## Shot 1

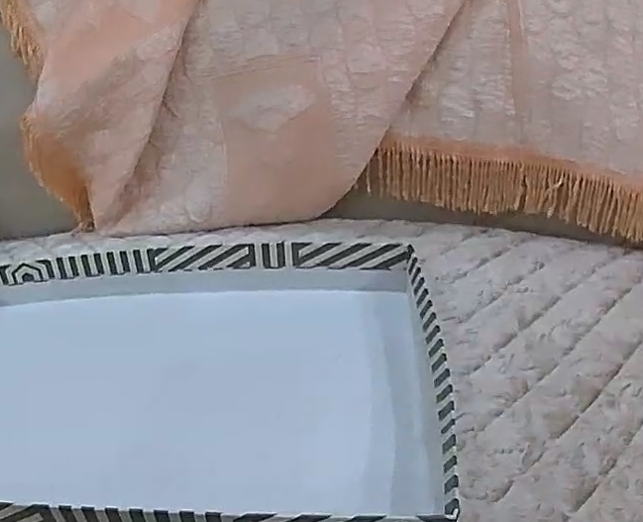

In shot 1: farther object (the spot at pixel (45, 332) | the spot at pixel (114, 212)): spot at pixel (114, 212)
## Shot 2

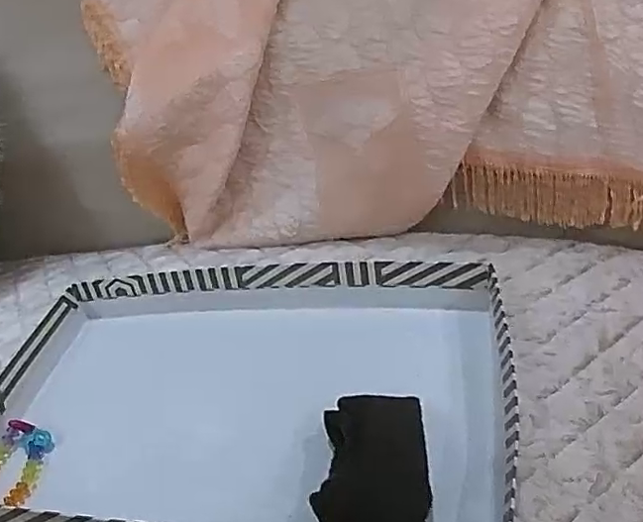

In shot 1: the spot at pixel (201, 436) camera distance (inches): 12
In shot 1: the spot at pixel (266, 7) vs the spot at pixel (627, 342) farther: spot at pixel (266, 7)
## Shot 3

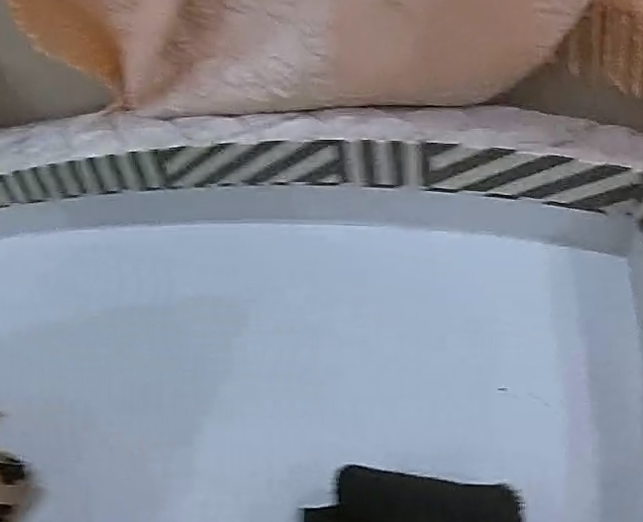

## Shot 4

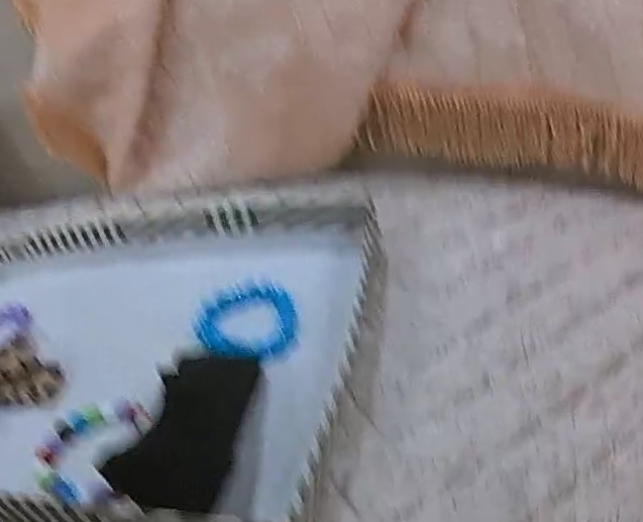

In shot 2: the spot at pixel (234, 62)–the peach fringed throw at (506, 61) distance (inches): 8
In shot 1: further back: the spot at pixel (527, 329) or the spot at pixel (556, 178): spot at pixel (556, 178)
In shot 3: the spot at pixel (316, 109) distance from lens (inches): 13
